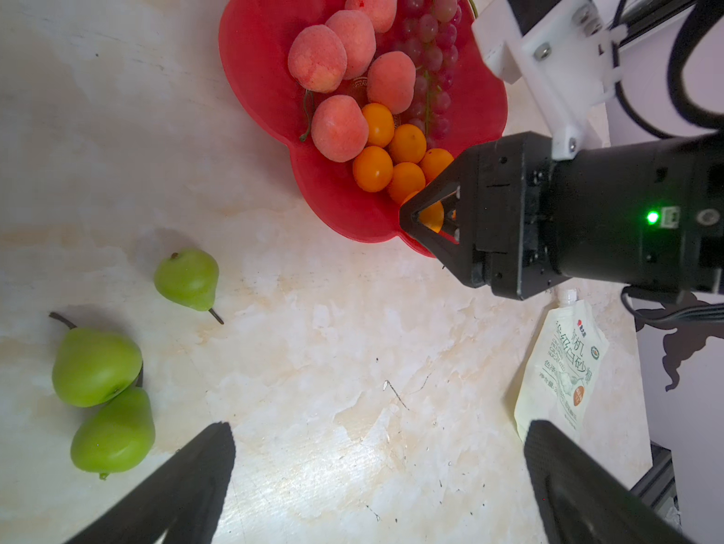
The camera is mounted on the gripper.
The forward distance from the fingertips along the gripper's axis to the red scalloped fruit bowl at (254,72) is 15.4 centimetres.
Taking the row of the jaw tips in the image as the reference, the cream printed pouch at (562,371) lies above it.
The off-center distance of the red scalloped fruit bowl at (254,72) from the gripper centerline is 7.0 centimetres left.
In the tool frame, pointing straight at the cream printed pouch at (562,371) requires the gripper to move down.
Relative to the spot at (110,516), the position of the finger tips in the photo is higher.
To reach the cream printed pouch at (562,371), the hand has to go right.
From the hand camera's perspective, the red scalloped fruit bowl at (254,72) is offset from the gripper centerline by 10.1 centimetres up.
